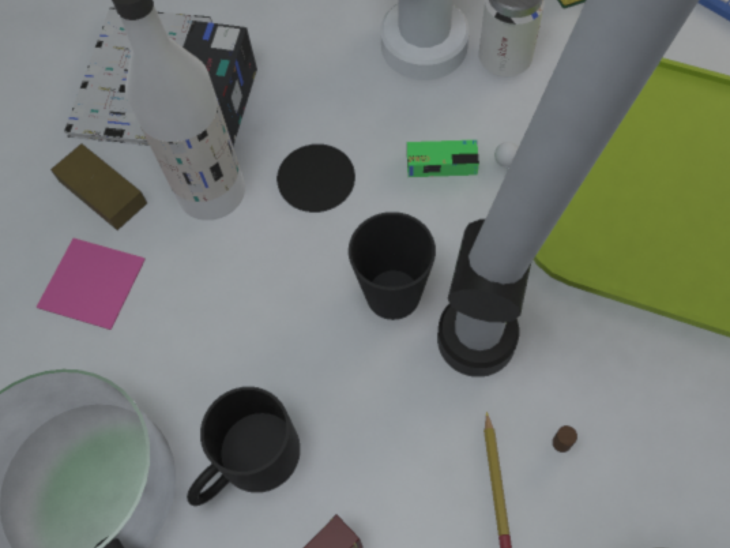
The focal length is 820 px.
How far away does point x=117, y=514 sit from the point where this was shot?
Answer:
about 76.0 centimeters
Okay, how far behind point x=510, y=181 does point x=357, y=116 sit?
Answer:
about 41.6 centimeters
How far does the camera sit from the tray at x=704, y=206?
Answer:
about 86.9 centimeters
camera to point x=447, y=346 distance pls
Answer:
about 78.2 centimeters
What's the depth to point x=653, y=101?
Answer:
about 93.0 centimeters
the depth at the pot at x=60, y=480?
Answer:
about 77.5 centimeters
